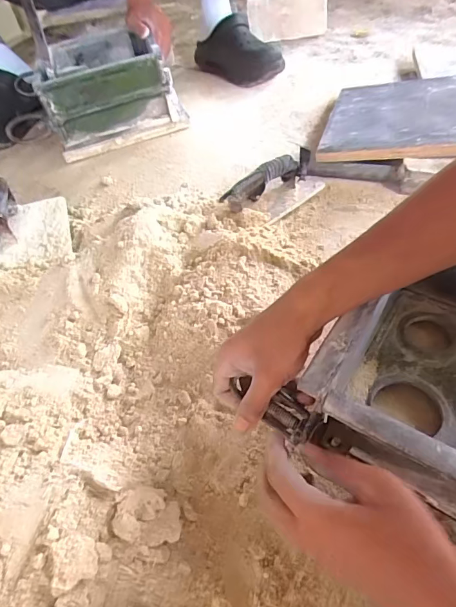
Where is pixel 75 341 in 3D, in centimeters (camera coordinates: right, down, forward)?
(-17.0, 4.3, 45.0)

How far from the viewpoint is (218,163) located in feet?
2.310

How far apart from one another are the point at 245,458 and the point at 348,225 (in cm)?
35.8

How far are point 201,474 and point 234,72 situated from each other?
810 millimetres

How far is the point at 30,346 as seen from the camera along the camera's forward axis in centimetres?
45.2

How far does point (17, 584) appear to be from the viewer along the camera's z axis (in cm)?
29.5

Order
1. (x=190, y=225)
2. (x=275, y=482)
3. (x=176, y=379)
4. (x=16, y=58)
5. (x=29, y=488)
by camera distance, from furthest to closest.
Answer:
(x=16, y=58) → (x=190, y=225) → (x=176, y=379) → (x=29, y=488) → (x=275, y=482)

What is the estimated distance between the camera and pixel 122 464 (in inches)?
14.97

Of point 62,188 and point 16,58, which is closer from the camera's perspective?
point 62,188

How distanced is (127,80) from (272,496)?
0.685 m

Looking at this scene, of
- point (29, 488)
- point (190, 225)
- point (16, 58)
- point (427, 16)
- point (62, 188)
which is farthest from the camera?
point (427, 16)

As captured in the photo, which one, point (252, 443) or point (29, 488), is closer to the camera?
point (29, 488)

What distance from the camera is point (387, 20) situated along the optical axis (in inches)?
42.77

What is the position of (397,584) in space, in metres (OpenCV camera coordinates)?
(0.094, 0.156, 0.224)

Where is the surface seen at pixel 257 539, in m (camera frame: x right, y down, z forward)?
(0.025, 0.199, 0.340)

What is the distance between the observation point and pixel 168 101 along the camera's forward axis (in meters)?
0.722

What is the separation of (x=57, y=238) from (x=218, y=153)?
1.026 feet

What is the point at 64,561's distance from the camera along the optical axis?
0.292 meters

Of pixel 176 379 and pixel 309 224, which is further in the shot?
pixel 309 224

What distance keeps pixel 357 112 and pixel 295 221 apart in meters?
0.271

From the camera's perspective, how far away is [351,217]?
58.8cm

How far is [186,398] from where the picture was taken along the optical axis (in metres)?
0.426

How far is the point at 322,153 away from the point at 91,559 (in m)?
0.596
